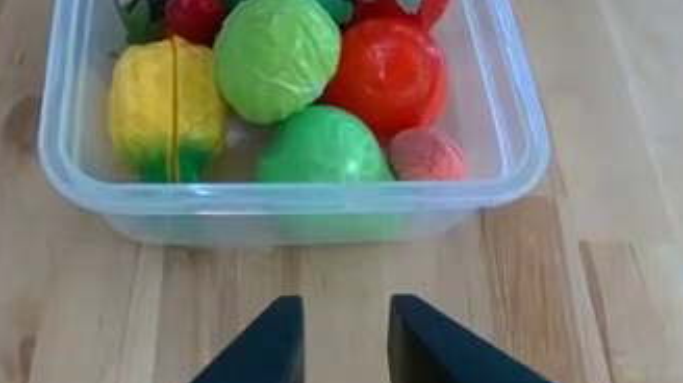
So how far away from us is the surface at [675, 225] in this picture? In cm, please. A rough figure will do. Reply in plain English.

32 cm, roughly.

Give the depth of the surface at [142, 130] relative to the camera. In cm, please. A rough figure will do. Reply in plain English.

Somewhere near 25 cm.

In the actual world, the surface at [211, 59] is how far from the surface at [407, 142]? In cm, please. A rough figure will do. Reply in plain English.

Looks like 8 cm.

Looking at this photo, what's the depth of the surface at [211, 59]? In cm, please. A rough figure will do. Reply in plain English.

Depth: 27 cm.

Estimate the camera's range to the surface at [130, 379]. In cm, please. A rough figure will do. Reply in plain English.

24 cm, roughly.

